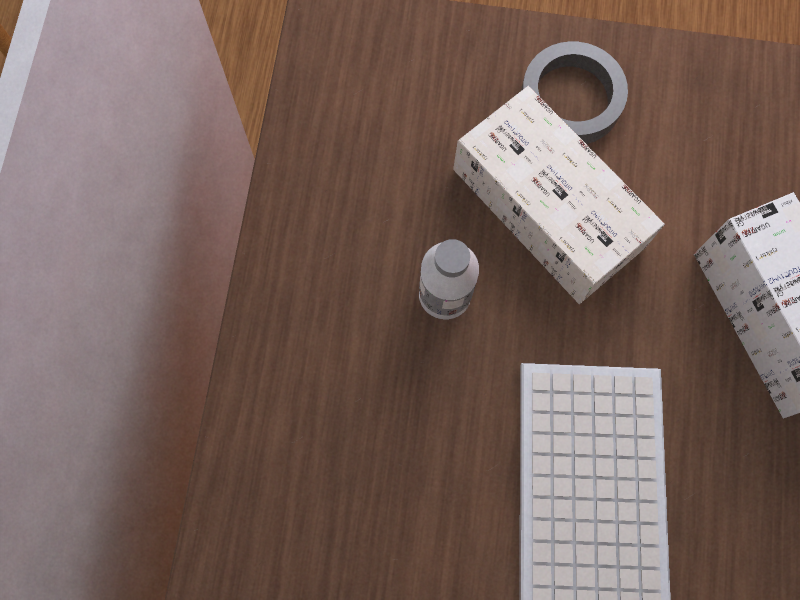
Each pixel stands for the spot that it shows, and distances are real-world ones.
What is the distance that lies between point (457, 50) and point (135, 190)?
36.5cm

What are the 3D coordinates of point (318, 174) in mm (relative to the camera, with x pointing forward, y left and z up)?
(894, 82, 126)

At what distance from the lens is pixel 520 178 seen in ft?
2.698

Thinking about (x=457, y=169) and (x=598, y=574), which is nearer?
(x=598, y=574)

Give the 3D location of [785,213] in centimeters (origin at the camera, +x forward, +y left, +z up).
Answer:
(78.3, -33.9, 7.6)

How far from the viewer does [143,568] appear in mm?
1137

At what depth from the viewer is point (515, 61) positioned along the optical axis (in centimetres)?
93.1

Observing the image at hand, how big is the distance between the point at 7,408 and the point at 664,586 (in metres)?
0.567

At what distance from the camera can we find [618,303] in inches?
33.83

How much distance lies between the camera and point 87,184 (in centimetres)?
78.9

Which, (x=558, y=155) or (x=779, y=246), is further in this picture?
(x=558, y=155)

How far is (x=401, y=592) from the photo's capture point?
78.4cm

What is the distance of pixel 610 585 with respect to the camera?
771 millimetres

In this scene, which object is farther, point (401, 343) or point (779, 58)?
point (779, 58)

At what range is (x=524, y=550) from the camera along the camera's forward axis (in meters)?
0.782

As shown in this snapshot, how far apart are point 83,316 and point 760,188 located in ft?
2.202

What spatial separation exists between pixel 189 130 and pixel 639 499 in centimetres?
66.6

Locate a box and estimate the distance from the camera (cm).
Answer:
(555, 194), 81.8 cm
